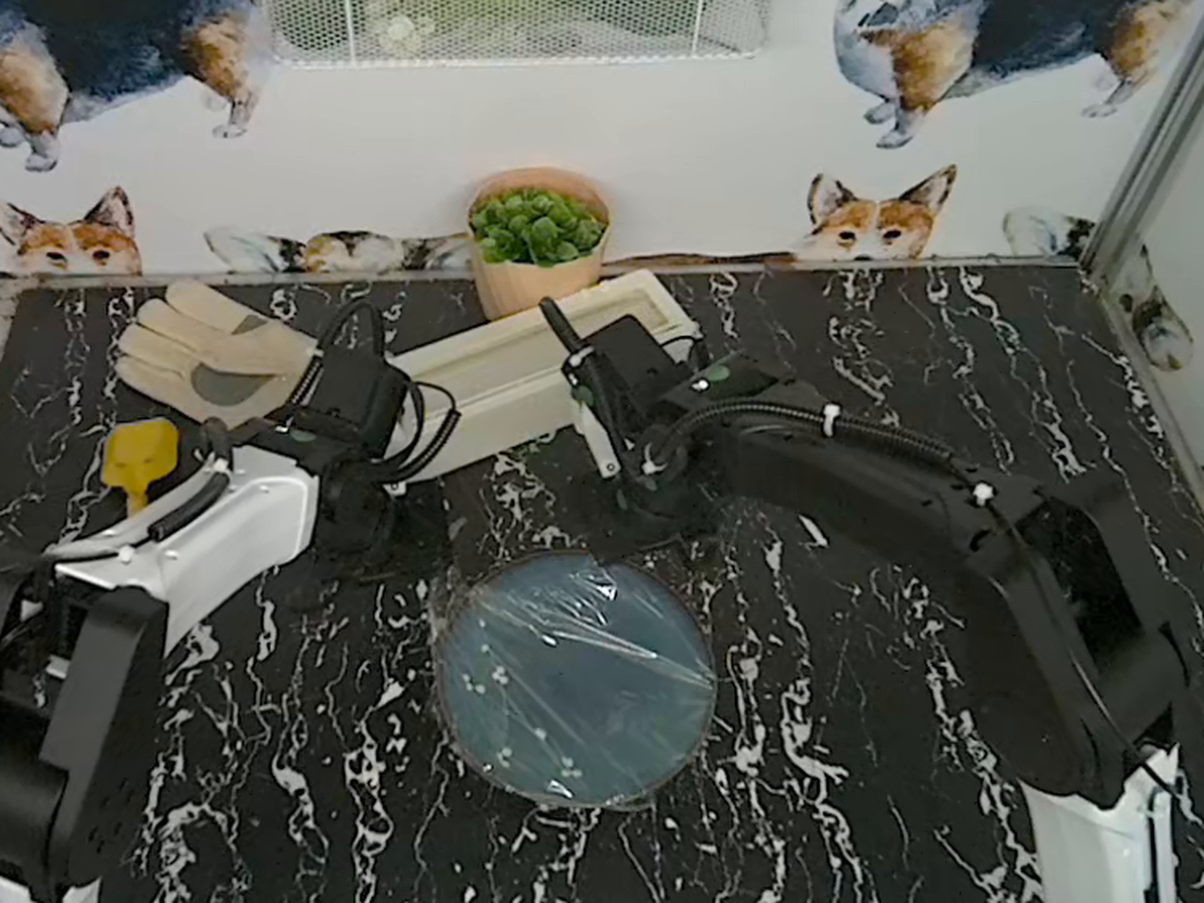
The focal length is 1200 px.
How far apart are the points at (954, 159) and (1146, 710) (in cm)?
74.5
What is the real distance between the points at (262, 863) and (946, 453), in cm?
56.5
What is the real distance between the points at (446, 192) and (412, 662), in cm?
47.7
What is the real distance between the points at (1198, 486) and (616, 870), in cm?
68.3
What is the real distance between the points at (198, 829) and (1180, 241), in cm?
105.3
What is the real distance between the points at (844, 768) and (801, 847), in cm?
7.1
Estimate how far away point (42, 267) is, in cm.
126.3
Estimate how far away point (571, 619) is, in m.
0.969
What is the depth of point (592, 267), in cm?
110.5
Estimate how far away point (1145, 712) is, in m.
0.556
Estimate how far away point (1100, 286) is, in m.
1.268
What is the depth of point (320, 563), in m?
0.885
